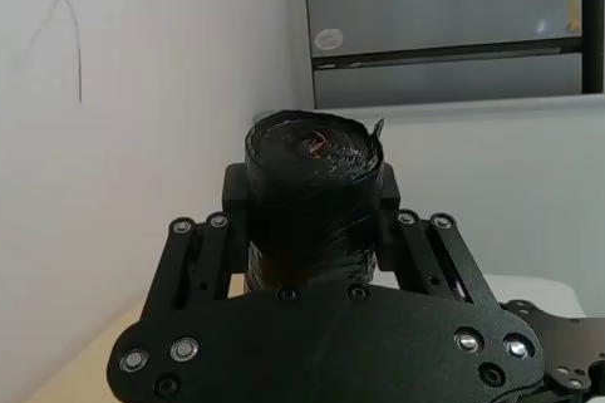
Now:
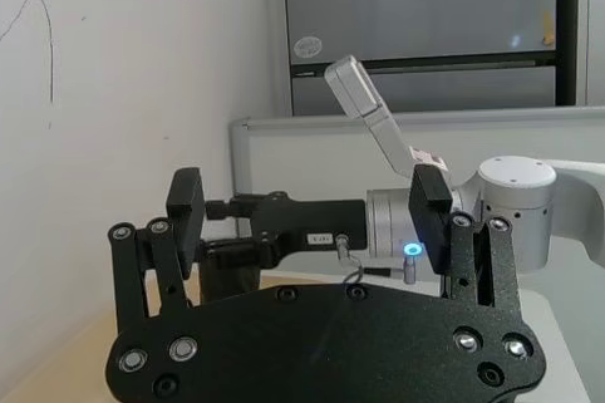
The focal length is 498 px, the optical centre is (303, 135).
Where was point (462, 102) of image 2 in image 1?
[485, 91]
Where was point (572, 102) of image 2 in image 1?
[599, 88]
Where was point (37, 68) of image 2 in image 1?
[65, 68]
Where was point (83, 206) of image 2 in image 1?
[112, 200]
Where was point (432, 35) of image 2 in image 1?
[454, 25]
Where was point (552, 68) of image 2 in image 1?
[578, 55]
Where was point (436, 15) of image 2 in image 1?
[457, 4]
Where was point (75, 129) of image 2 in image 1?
[103, 127]
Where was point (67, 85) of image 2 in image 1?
[94, 84]
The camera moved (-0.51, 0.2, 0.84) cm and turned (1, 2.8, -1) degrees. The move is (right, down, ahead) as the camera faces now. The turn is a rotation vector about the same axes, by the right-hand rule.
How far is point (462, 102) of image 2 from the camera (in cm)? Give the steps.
Match in image 1: (485, 91)
Lens distortion: small
Without the rotation = (485, 91) rotated by (-1, -2.8, 1) degrees = (458, 103)
Shift in x = 458 - 462 = -4 px, too small to triangulate
Depth by eye ≈ 110.2 cm
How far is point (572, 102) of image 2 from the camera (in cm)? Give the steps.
Match in image 1: (599, 88)
Lens distortion: small
Without the rotation = (599, 88) rotated by (-1, -2.8, 1) degrees = (567, 103)
Shift in x = 567 - 572 = -5 px, too small to triangulate
Depth by eye ≈ 103.2 cm
